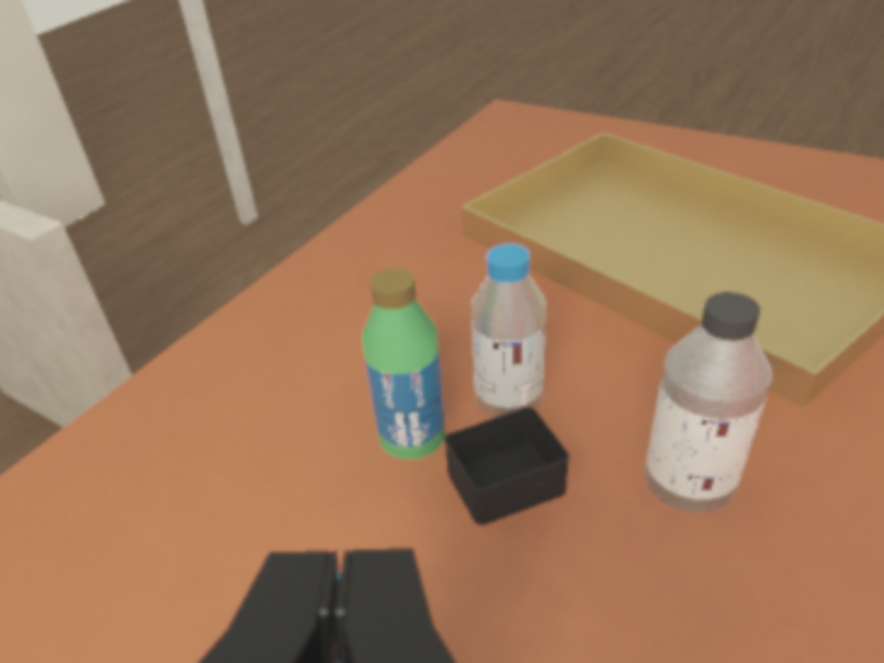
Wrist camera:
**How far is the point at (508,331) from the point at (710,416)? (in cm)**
14.8

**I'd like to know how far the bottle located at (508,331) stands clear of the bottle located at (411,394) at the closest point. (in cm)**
3.3

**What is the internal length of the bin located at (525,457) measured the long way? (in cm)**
6.9

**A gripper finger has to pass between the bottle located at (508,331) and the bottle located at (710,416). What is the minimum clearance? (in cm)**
9.5

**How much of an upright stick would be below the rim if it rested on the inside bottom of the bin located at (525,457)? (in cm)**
3.7

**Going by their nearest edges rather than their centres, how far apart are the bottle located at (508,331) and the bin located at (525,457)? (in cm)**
2.5

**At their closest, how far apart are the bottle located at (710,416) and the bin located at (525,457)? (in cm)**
5.7

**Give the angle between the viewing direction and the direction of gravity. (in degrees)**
52

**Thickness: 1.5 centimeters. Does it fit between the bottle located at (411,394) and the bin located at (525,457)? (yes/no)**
Yes.

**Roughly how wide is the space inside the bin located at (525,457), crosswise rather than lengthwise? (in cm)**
5.5

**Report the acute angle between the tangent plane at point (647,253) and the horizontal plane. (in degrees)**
0

